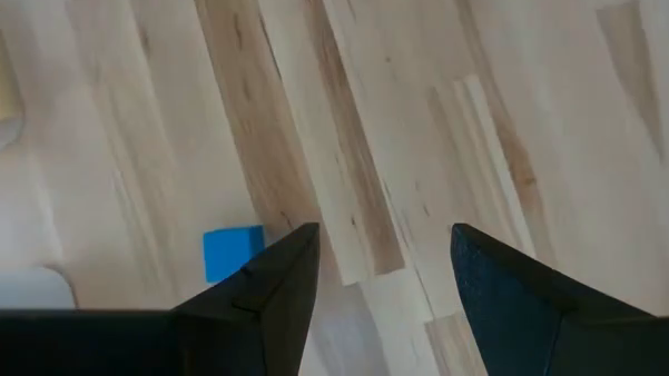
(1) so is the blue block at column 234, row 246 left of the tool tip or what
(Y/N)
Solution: Y
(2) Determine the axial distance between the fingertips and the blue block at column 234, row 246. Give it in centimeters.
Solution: about 9.5 centimeters
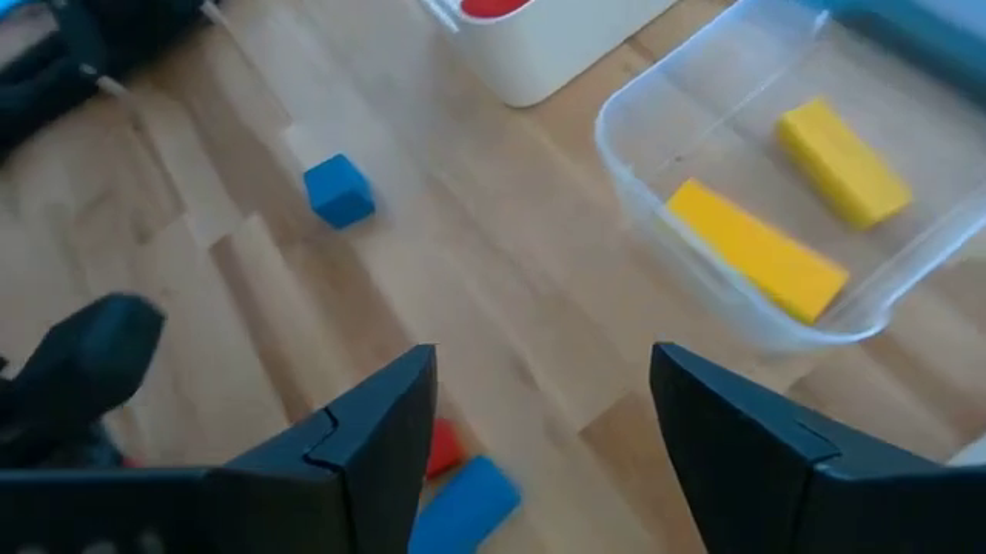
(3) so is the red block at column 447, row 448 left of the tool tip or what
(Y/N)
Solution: Y
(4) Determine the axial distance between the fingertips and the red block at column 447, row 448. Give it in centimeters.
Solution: about 11.3 centimeters
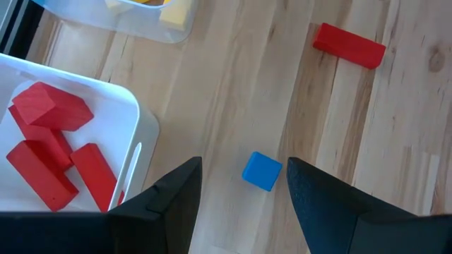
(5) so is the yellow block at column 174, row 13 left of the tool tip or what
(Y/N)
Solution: Y
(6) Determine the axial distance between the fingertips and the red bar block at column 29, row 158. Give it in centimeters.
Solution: about 10.7 centimeters
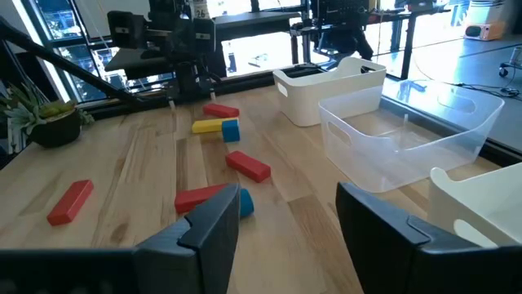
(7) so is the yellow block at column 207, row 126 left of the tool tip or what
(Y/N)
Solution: Y
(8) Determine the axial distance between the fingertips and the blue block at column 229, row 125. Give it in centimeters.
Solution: about 36.2 centimeters
